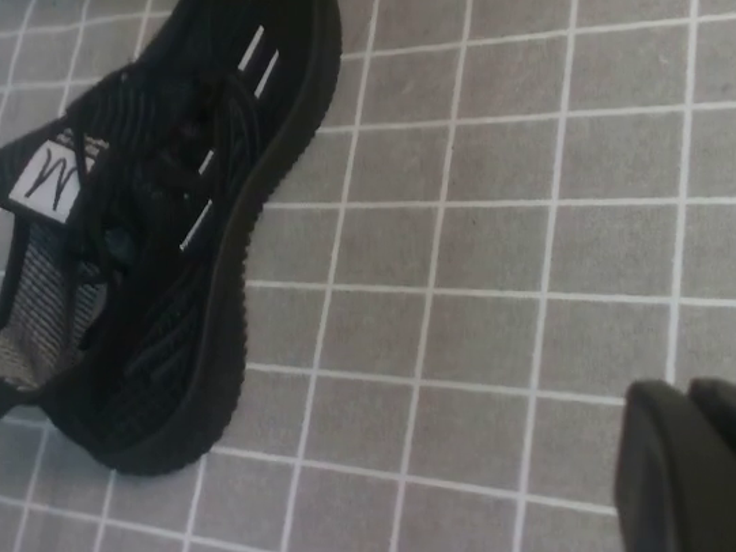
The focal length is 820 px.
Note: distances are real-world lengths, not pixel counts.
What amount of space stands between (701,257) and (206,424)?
213 millimetres

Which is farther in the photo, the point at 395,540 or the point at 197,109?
the point at 197,109

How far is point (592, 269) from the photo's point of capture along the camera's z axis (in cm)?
32.1

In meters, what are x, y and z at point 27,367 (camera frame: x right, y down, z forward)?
(-0.154, 0.042, 0.373)

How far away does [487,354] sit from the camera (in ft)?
1.08

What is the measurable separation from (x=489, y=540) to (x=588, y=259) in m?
0.12

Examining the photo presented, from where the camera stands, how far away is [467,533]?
0.31 m

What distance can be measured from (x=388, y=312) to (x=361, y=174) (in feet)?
0.23

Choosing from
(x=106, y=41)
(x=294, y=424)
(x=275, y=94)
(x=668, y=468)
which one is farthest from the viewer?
(x=106, y=41)

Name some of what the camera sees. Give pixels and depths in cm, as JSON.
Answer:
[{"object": "shoe", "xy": [158, 225], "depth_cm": 37.2}]

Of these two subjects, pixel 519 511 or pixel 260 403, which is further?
pixel 260 403

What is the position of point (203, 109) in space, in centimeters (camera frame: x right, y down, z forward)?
(-8.0, -8.1, 39.8)

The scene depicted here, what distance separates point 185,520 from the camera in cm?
36.2

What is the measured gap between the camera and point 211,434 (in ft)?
1.18

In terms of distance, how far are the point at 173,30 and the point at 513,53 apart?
0.17m

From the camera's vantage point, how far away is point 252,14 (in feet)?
1.35

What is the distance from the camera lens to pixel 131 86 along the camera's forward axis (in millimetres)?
394

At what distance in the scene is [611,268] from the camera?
1.044 feet
